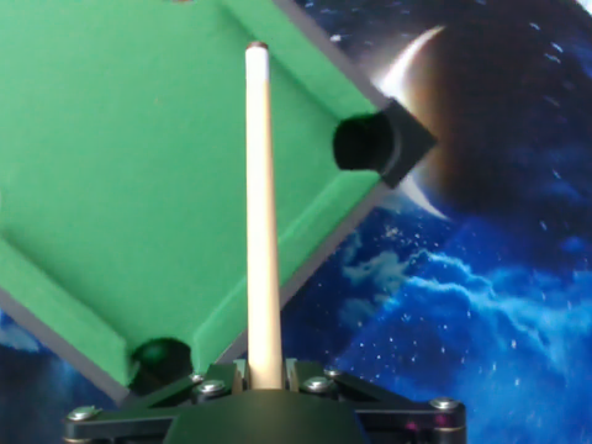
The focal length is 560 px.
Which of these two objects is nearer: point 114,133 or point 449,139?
point 114,133

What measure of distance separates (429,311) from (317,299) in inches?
3.21

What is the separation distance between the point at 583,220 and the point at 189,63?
0.300 m

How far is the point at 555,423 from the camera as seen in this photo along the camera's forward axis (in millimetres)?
421

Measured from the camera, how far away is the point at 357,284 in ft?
1.285

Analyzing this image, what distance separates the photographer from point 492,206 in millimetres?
402

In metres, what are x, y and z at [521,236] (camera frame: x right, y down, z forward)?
(0.161, 0.010, 0.407)

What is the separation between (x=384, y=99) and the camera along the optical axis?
31.4 centimetres

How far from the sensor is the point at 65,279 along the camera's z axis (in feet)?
1.019

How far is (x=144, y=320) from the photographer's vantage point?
1.046ft

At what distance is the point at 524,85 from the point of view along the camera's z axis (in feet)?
1.310

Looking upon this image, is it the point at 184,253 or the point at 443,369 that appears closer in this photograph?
the point at 184,253

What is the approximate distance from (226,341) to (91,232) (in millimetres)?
98

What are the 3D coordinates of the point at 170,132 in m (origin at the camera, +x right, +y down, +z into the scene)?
(-0.071, -0.051, 0.314)

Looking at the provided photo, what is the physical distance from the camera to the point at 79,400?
36.6 cm

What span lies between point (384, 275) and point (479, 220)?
7.9cm

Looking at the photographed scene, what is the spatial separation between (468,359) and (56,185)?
0.301m

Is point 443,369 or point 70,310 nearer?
point 70,310

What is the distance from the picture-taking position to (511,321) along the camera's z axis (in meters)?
0.410

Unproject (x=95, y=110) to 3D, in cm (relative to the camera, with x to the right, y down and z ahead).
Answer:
(-11.2, -6.2, 30.7)

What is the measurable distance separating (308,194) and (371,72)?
0.112m

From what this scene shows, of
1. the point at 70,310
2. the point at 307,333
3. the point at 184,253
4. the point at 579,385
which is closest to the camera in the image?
the point at 70,310

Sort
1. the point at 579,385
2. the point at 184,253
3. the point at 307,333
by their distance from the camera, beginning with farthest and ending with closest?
the point at 579,385 → the point at 307,333 → the point at 184,253
